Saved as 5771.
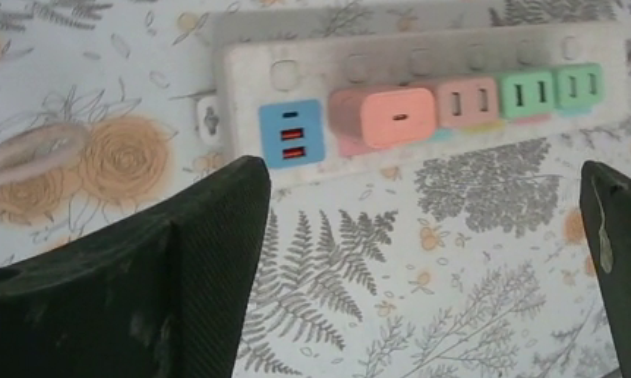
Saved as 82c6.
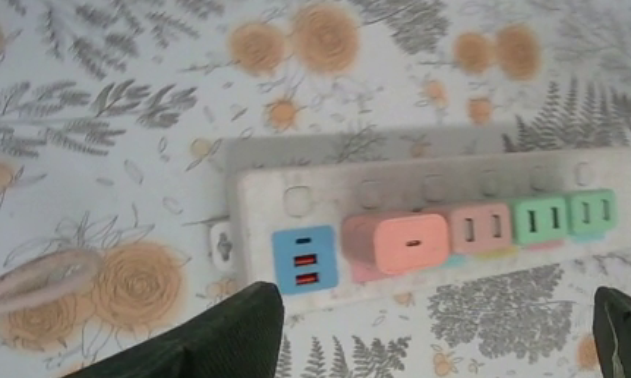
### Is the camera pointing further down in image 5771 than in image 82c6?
Yes

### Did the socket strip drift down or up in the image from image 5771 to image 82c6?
Down

